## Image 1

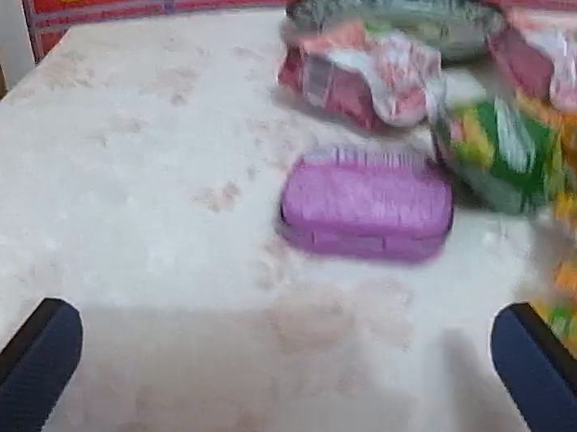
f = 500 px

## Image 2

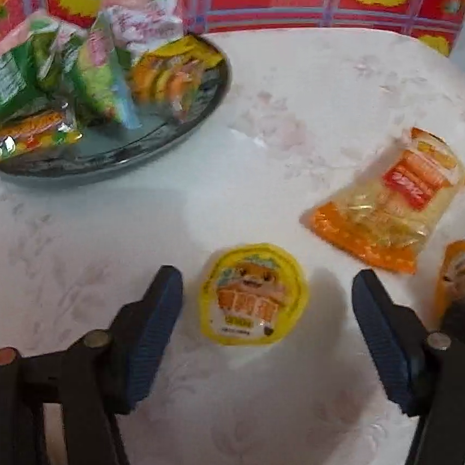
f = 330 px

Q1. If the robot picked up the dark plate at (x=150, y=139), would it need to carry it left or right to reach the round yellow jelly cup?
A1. Right.

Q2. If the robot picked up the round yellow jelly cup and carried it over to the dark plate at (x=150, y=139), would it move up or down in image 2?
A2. Up.

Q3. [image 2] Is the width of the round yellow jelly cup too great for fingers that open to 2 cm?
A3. Yes.

